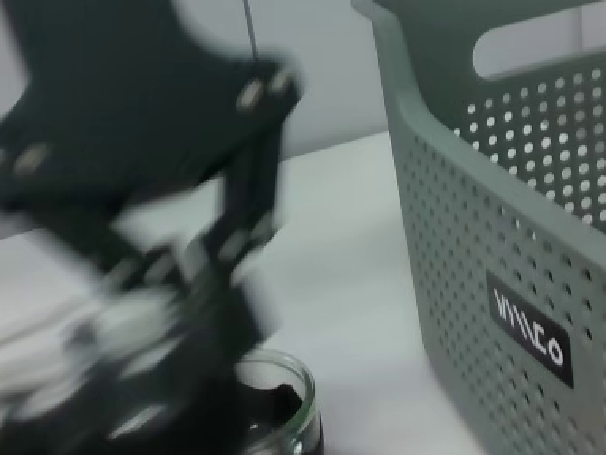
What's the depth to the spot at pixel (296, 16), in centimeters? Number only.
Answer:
73.7
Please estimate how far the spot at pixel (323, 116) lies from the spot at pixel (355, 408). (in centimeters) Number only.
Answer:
35.6
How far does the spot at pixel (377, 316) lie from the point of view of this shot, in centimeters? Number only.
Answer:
54.4
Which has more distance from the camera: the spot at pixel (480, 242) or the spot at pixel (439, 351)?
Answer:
spot at pixel (439, 351)
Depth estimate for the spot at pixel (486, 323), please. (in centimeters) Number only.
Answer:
37.1
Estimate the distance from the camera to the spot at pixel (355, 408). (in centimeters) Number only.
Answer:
47.3
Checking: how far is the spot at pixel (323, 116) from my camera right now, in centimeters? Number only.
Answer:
78.1
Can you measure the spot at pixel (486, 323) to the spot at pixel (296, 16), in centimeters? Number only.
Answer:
42.4
